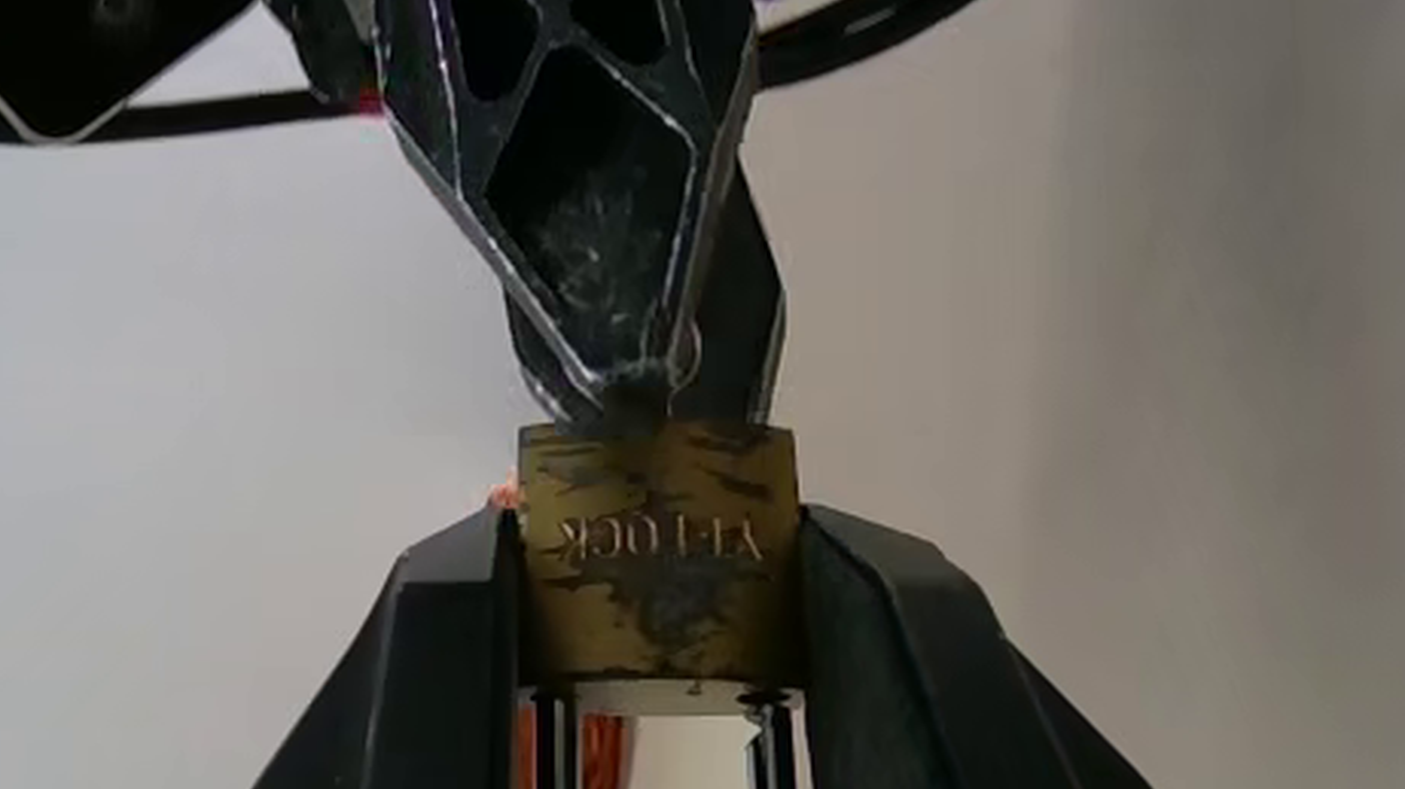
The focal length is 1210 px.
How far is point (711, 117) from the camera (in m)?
0.086
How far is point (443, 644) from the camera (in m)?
0.074
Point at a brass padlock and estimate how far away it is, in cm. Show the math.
Location: (653, 552)
Edge pixels: (522, 554), (796, 554)
Span in pixels = 796 − 522 = 274 px
True span ≈ 2.1 cm
Distance from the camera = focal length × true span ÷ span in pixels = 1210 × 2.1 ÷ 274 = 9.3 cm
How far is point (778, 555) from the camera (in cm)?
9.3
